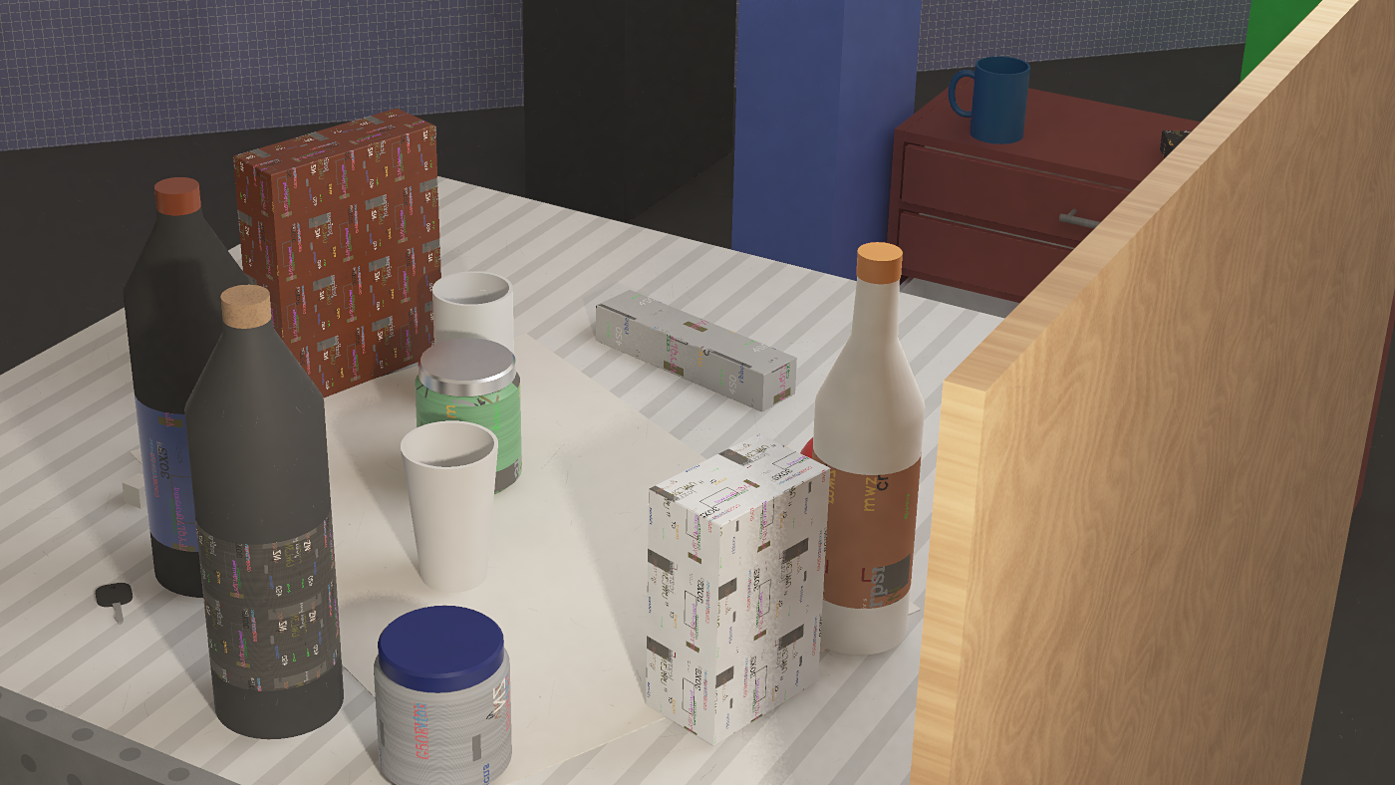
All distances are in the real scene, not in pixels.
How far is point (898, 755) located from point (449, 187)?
102.9 cm

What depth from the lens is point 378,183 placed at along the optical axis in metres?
1.863

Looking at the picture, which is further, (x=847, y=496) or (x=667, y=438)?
(x=667, y=438)

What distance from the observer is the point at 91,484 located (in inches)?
69.89

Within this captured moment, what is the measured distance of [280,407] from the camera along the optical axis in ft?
4.544

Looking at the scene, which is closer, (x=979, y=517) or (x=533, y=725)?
(x=979, y=517)

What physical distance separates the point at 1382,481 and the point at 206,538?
2.457 meters

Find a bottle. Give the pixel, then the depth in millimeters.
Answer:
(870, 467), 1513 millimeters

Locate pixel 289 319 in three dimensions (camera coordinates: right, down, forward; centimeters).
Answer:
(-34.1, -6.1, 184.9)

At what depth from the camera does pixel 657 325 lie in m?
1.965

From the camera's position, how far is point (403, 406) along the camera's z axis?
6.224ft

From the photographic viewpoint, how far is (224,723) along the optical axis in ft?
4.920

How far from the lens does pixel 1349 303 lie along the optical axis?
1711 mm

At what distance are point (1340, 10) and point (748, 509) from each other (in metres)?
0.502

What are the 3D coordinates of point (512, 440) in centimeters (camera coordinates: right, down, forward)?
(-14.7, 3.8, 175.8)

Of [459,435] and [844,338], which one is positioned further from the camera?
[844,338]

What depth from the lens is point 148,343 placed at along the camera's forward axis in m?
1.539

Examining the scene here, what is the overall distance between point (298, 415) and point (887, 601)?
1.463ft

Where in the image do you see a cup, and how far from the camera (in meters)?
(451, 501), 1.601 meters
